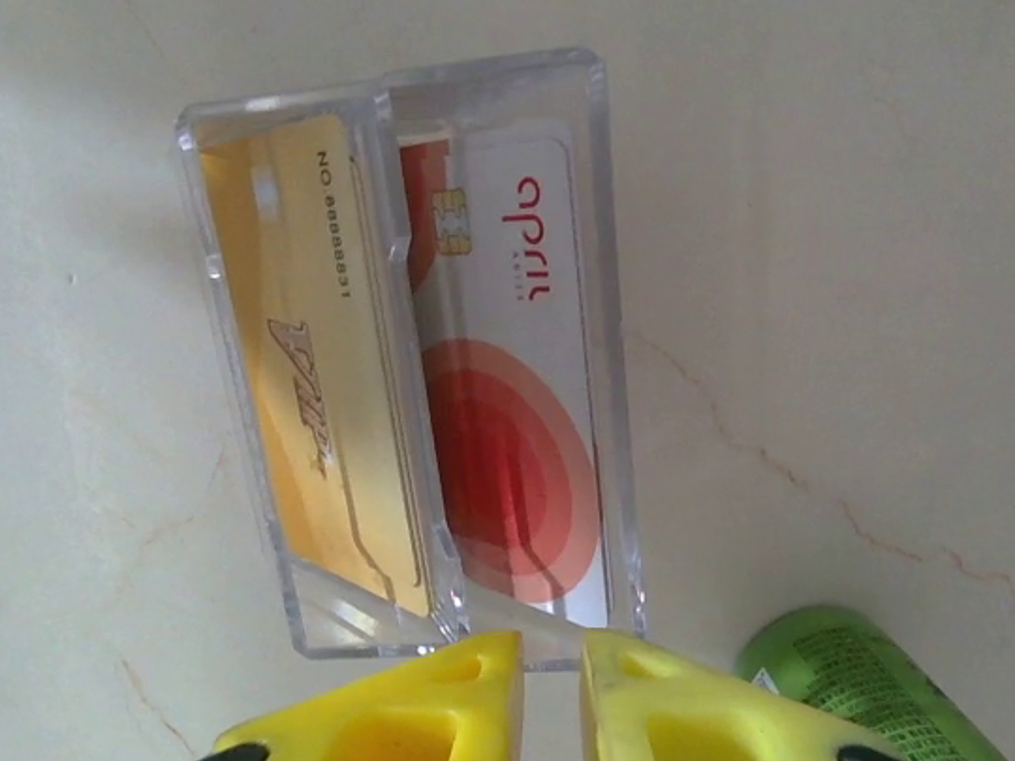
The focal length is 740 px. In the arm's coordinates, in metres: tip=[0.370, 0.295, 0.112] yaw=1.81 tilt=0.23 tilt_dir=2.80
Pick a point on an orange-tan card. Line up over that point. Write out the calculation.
Orange-tan card: pixel (312, 384)
Going straight down, the gripper lands at: (524, 531)
Offset right in the image ≈ -0.039 m
Offset up in the image ≈ 0.022 m
Image right, in the arm's axes = (cos(yaw), sin(yaw)) = (cos(1.81), sin(1.81)) = (-0.237, 0.972)
Image up, in the arm's axes = (-sin(yaw), cos(yaw)) = (-0.972, -0.237)
Move = offset right × image right + offset up × image up = -0.039 × (-0.237, 0.972) + 0.022 × (-0.972, -0.237) = (-0.012, -0.043) m
Goal = tip + move = (0.370, 0.295) + (-0.012, -0.043) = (0.358, 0.252) m
Length of the move = √((-0.012)² + (-0.043)²) = 0.045 m
Lined up before moving (within 0.02 m)? 0.045 ≥ 0.02, so no
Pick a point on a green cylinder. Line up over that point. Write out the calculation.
Green cylinder: pixel (867, 703)
Going straight down, the gripper lands at: (524, 531)
Offset right in the image ≈ 0.081 m
Offset up in the image ≈ -0.054 m
Image right, in the arm's axes = (cos(yaw), sin(yaw)) = (cos(1.81), sin(1.81)) = (-0.237, 0.972)
Image up, in the arm's axes = (-sin(yaw), cos(yaw)) = (-0.972, -0.237)
Move = offset right × image right + offset up × image up = 0.081 × (-0.237, 0.972) + (-0.054) × (-0.972, -0.237) = (0.033, 0.092) m
Goal = tip + move = (0.370, 0.295) + (0.033, 0.092) = (0.403, 0.387) m
Length of the move = √(0.033² + 0.092²) = 0.098 m
Lined up before moving (within 0.02 m)? 0.098 ≥ 0.02, so no
